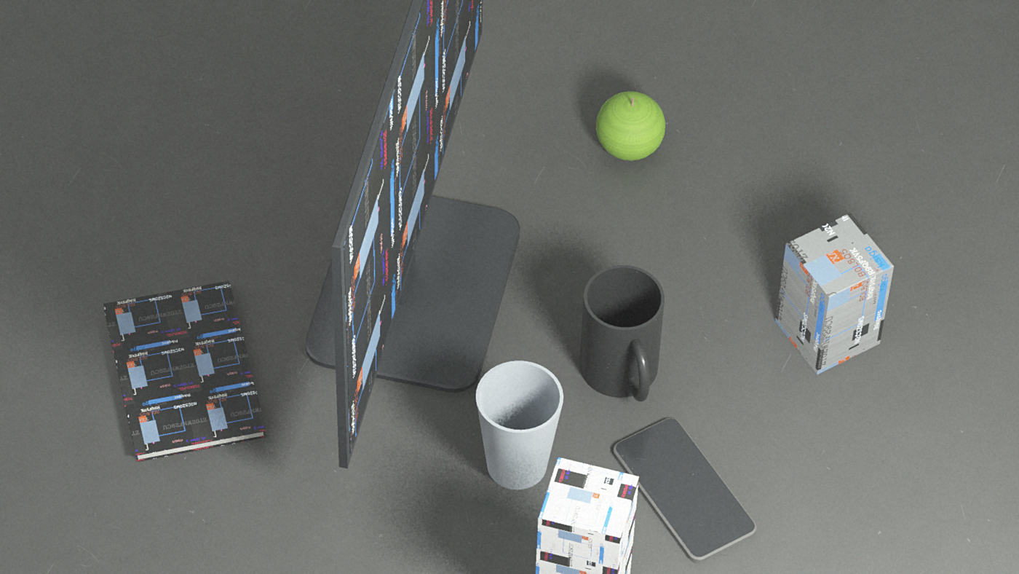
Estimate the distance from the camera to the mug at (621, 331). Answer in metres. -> 3.20 m
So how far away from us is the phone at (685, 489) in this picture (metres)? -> 3.21 m
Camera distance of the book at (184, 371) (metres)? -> 3.28 m
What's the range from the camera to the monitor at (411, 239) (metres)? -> 3.25 m
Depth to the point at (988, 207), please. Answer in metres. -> 3.43 m
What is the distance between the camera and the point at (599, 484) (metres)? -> 3.00 m
